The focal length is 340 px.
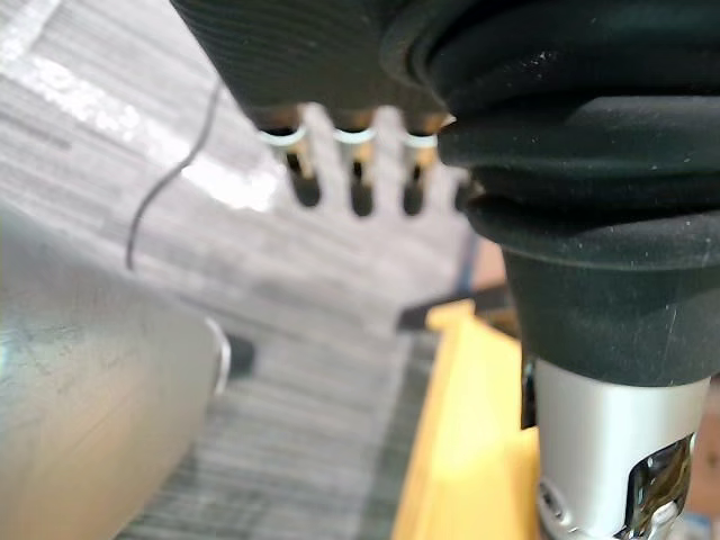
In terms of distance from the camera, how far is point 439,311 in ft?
1.66

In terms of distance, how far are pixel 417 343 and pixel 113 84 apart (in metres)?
0.62

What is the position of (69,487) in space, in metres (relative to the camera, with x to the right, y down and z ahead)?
(-0.082, 0.056, 0.089)

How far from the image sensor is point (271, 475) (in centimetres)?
47.8

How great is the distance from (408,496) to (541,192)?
42.6cm

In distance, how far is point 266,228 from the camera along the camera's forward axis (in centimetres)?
54.4

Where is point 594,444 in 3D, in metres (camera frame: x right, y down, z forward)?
(0.042, 0.031, 0.063)

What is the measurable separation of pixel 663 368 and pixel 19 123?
2.149ft

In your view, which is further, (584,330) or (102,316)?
(102,316)

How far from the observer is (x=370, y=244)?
0.63 meters

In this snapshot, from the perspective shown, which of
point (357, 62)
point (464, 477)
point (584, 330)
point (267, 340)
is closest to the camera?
point (584, 330)

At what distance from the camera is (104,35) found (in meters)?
0.48

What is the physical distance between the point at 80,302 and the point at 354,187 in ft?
0.44

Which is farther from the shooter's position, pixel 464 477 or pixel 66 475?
pixel 464 477

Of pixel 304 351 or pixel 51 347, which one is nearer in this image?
pixel 51 347

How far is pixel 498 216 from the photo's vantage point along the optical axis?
0.07 meters

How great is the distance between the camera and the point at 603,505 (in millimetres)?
66

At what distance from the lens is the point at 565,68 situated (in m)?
0.05

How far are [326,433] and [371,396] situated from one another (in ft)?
0.31

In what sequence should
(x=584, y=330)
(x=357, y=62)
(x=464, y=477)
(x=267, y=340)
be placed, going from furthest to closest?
(x=267, y=340) → (x=464, y=477) → (x=357, y=62) → (x=584, y=330)

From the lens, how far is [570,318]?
0.06 metres

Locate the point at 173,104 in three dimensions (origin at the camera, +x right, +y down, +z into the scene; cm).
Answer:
(-30.2, -26.5, 51.2)

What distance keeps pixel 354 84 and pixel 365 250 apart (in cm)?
52.7
